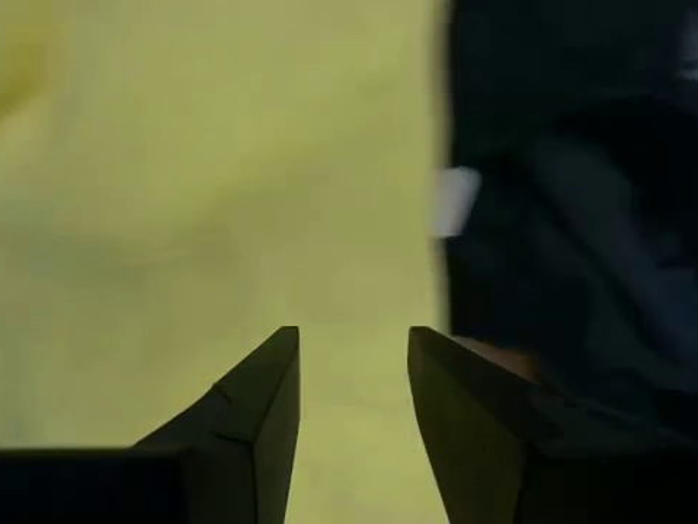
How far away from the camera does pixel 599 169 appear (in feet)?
0.753

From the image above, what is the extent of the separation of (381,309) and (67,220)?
155 millimetres

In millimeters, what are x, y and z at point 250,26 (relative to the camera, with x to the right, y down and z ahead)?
(-42, -101, 199)

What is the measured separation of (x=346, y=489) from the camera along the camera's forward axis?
26.8cm

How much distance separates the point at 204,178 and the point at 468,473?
0.548 feet

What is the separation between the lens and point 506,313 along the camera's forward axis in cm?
23.6

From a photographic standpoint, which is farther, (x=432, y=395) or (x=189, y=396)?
(x=189, y=396)

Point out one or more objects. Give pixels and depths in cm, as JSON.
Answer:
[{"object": "yellow shirt", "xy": [133, 219], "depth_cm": 19.4}]

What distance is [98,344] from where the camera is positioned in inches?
7.81

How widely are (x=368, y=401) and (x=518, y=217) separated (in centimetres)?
12.4

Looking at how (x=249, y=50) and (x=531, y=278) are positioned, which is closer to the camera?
(x=249, y=50)

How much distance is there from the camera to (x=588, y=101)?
231mm

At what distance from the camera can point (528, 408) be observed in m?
0.069

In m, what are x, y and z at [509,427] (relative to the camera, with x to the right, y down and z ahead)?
(0.021, 0.022, 0.065)

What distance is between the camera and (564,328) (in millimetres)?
243

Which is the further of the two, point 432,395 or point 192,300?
point 192,300

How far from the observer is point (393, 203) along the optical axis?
0.799ft

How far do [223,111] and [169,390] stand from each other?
0.130 m
